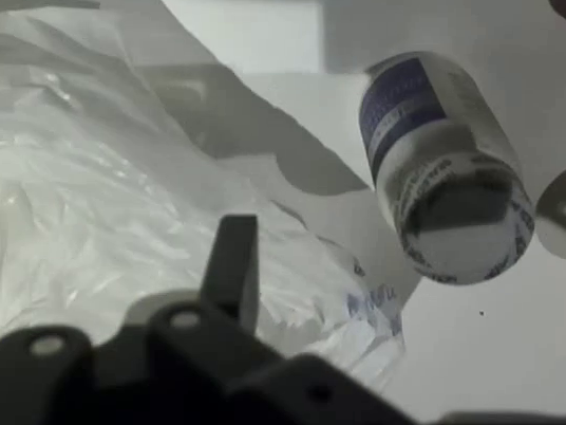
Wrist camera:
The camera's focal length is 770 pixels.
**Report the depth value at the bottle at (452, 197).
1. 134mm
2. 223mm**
2.

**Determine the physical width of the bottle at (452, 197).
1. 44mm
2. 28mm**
1.

